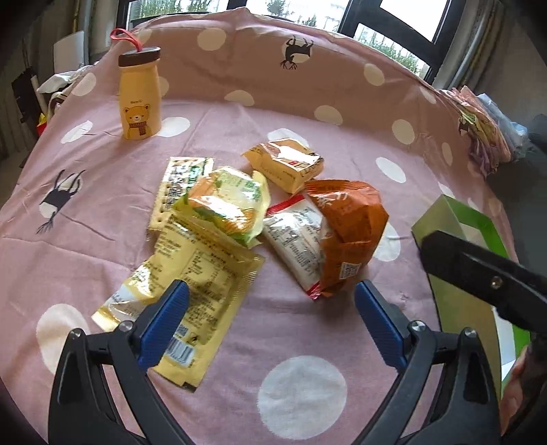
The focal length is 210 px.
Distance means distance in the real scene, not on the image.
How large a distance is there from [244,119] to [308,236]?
23.6 centimetres

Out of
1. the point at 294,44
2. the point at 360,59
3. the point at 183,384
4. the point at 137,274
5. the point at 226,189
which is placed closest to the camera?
the point at 183,384

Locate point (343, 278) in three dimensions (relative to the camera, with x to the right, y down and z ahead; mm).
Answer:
(53, 42, 152)

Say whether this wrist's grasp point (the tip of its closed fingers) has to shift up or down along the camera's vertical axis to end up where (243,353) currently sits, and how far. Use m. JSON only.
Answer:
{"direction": "down", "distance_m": 0.058}

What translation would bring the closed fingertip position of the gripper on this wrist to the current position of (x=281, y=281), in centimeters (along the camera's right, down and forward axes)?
(0.6, 1.4, 4.1)

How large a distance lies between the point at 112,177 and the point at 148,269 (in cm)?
14.3

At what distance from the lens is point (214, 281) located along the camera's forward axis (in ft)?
0.485

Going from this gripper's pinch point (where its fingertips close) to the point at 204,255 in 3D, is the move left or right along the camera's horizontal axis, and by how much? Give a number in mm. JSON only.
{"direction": "left", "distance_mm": 54}

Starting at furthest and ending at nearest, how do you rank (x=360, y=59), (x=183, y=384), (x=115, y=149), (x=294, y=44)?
(x=360, y=59) > (x=294, y=44) > (x=115, y=149) > (x=183, y=384)

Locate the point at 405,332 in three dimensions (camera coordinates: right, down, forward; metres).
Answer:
(0.052, 0.043, 0.063)

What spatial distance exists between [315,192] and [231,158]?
0.145 m

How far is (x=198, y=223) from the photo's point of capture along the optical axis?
0.530 feet

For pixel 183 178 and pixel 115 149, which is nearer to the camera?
pixel 183 178

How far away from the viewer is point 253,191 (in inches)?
7.09

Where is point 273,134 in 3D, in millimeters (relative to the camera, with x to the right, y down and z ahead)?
(-2, -141, 312)

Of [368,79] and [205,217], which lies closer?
[205,217]

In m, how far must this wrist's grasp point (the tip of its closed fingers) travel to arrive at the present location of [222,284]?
0.045

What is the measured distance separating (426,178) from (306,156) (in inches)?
12.71

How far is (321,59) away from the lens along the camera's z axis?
1.192ft

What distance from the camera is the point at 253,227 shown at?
0.528 feet

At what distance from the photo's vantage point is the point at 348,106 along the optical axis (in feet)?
1.368

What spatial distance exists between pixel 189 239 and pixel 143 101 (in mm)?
220

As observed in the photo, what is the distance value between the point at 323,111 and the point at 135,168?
39.9 cm

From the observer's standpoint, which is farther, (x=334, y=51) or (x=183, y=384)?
(x=334, y=51)

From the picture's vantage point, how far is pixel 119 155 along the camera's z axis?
0.215 m

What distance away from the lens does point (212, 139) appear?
273mm

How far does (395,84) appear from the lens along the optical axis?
0.395 metres
